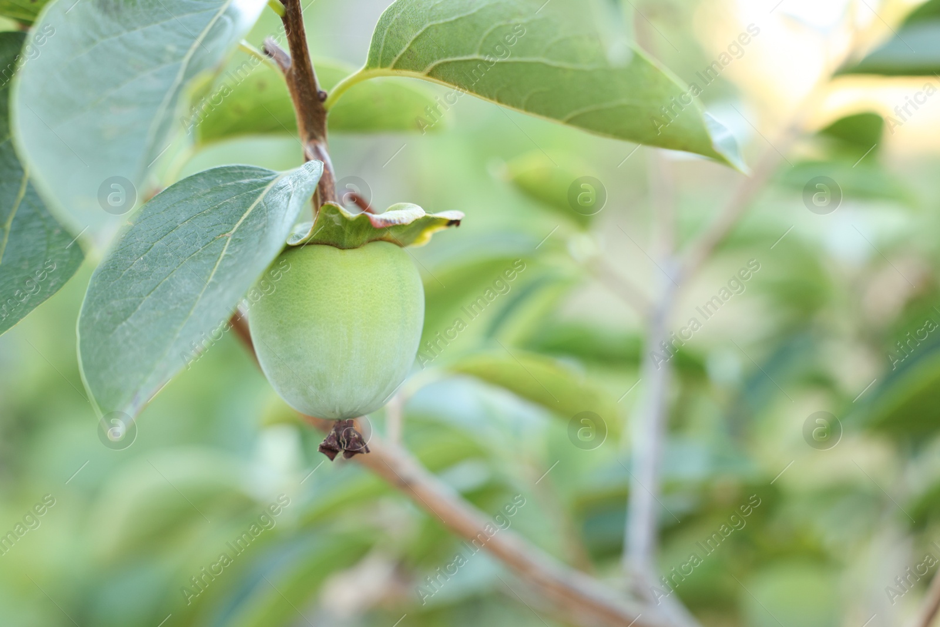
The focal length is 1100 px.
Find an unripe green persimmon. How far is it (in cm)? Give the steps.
Location: (341, 326)
Edge pixels: (289, 403), (395, 245)
Size in the image = sqrt((395 - 289)^2 + (403 - 245)^2) = 190 px
Physical size: about 4.5 cm
Depth = focal length * physical size / size in the image = 1100 * 4.5 / 190 = 26.1 cm
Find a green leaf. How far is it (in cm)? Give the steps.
Location: (181, 277)
Edge pixels: (87, 387), (309, 161)
Size in the image = sqrt((309 - 87)^2 + (387 - 161)^2) = 317 px
Physical size: about 7.0 cm
Depth = focal length * physical size / size in the image = 1100 * 7.0 / 317 = 24.3 cm
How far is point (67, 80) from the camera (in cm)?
22.3
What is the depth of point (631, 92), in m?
0.262
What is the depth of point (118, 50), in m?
0.231
